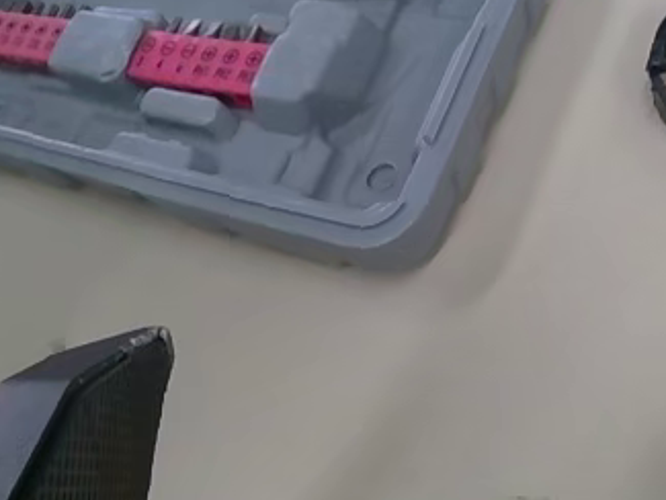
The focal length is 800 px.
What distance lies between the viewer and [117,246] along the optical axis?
0.763 ft

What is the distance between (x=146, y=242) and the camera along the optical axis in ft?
0.75

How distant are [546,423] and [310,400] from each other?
5.4cm

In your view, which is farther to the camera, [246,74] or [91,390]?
[246,74]

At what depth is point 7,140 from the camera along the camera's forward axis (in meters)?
0.24

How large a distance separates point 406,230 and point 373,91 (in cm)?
5.3

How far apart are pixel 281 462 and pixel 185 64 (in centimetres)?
11.7

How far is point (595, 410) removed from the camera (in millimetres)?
164

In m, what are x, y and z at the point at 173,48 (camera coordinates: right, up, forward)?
(-0.046, 0.058, 0.238)

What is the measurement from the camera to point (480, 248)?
18.7 centimetres

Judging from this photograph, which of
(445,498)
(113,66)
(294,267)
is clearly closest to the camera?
(445,498)

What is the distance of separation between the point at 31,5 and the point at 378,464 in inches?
8.11

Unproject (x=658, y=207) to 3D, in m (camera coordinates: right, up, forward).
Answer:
(0.073, 0.009, 0.177)

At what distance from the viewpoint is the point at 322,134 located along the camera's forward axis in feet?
0.69

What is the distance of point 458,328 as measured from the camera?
18.1cm

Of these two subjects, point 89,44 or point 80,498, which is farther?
point 89,44

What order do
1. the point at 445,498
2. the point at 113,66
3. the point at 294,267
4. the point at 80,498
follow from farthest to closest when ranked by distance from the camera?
the point at 113,66 > the point at 294,267 > the point at 445,498 > the point at 80,498

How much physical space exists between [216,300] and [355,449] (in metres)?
0.06

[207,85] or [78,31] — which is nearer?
[207,85]

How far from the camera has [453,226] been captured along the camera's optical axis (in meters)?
0.19

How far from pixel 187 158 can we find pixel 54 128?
0.07m

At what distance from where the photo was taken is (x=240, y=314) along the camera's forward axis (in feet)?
0.67

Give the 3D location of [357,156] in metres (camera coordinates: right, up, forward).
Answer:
(0.006, 0.023, 0.203)
